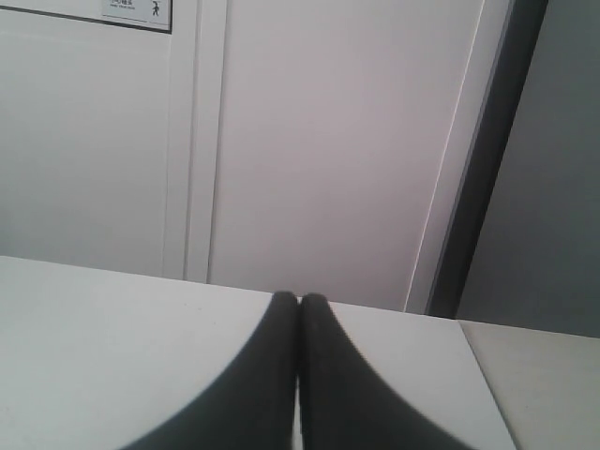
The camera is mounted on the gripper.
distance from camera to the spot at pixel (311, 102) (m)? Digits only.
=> 1.084
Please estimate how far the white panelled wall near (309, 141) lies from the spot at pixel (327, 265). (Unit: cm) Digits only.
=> 33.6
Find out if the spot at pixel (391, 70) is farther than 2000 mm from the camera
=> no
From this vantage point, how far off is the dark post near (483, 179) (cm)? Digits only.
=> 105.4
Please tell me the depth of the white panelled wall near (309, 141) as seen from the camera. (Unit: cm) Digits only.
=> 111.4
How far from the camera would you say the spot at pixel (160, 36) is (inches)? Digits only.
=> 41.5
